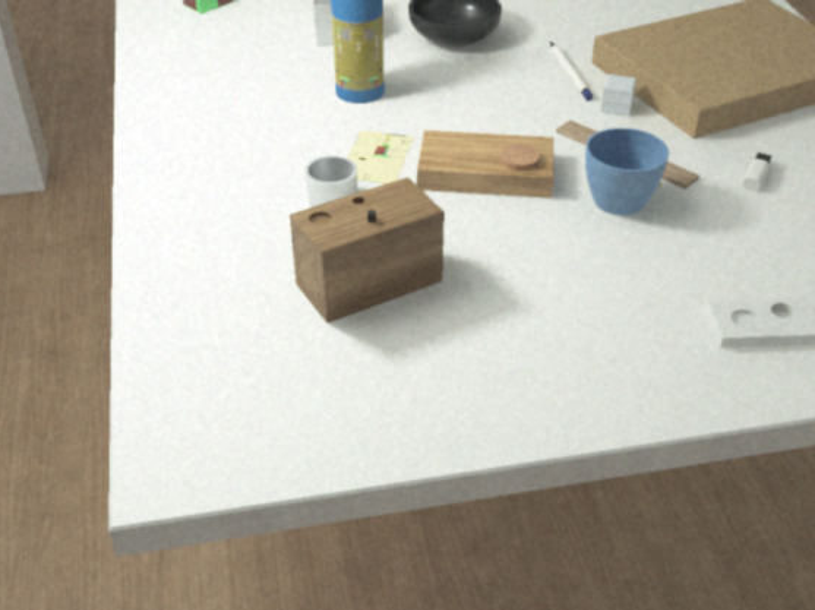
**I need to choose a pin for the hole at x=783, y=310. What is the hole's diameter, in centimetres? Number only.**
1.9

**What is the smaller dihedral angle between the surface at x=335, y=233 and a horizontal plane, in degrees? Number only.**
0

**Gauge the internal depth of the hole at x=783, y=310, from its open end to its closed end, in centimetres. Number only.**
0.8

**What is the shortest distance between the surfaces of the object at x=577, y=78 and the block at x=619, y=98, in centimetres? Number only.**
1.1

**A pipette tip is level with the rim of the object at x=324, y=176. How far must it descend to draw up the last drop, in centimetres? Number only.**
2.9

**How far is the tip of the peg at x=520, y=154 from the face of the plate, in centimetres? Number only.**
0.7

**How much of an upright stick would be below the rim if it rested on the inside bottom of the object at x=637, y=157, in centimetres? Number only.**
4.9

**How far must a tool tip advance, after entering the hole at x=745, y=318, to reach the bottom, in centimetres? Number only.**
0.4

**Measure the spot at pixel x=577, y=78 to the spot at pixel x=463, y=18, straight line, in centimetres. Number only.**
18.1

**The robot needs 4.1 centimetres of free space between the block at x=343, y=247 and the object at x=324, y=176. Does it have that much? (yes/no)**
Yes

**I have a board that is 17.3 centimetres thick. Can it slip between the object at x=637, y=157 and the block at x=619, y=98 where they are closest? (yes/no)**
No

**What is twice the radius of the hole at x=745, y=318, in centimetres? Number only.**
2.2

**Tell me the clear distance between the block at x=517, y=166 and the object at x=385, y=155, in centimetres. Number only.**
1.4

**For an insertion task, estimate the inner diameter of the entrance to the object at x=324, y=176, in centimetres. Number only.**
4.0

